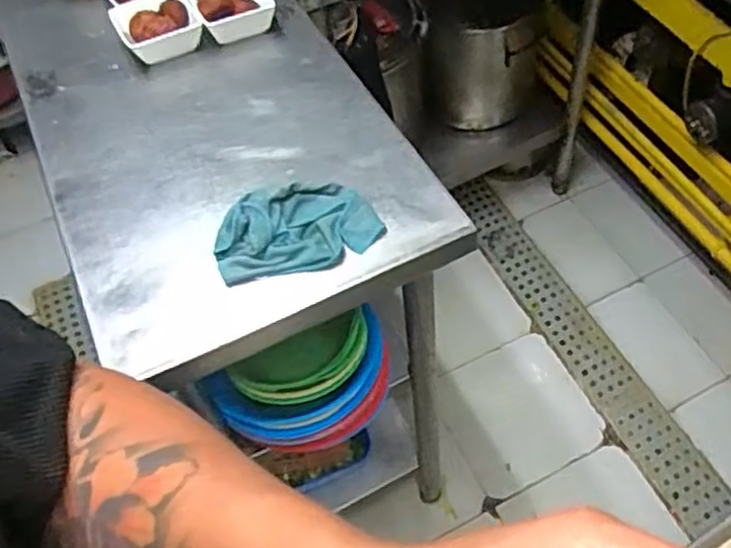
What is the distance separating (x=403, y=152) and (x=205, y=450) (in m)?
0.508

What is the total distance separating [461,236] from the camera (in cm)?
71.3

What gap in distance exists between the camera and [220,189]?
782 mm

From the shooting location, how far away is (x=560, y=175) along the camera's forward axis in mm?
1869

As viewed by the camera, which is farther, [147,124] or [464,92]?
[464,92]

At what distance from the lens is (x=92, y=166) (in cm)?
83.0

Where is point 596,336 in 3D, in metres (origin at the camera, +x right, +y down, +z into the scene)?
(0.547, 0.148, 1.626)

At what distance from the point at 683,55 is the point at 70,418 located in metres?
1.511

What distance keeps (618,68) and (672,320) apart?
606mm

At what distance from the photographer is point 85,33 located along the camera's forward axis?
0.988 metres

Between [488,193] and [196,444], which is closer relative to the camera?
[196,444]

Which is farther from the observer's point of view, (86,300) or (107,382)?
(86,300)

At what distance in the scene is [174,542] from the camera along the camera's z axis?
12.15 inches

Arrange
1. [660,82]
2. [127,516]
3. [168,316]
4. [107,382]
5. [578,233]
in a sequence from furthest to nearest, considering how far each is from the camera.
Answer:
[578,233] → [660,82] → [168,316] → [107,382] → [127,516]

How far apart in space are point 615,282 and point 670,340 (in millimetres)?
191

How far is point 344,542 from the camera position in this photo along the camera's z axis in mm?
265

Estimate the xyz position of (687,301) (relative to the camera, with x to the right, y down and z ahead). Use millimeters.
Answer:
(761, 65, 1602)

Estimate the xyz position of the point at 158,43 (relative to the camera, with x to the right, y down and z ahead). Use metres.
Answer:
(-0.259, -0.293, 0.904)

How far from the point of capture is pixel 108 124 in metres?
0.874

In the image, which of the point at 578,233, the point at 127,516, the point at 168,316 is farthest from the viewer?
the point at 578,233

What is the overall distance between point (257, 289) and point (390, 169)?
0.195 m

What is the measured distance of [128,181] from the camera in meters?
0.809

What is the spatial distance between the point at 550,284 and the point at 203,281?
3.834 feet
